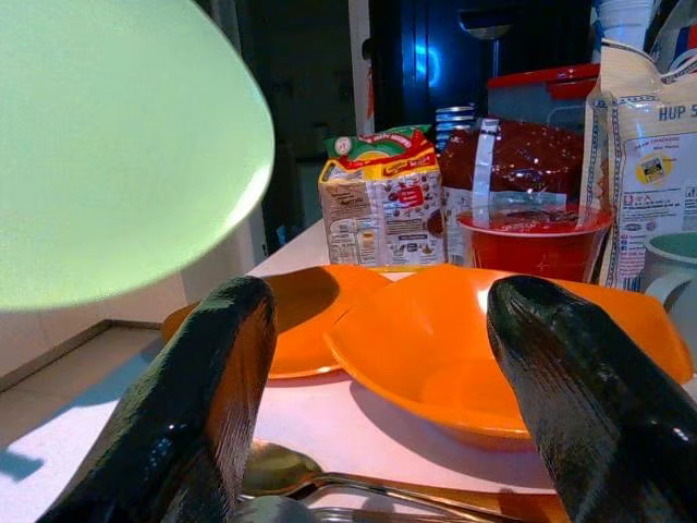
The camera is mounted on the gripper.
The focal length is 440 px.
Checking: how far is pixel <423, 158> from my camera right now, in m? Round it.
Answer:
about 0.51 meters
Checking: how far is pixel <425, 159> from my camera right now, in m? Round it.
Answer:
about 0.51 meters
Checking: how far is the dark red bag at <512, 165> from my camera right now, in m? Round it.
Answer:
about 0.46 meters
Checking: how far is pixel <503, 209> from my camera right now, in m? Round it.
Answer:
about 0.46 meters
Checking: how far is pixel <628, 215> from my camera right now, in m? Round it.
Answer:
about 0.36 meters
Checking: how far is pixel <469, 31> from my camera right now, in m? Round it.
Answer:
about 0.59 meters
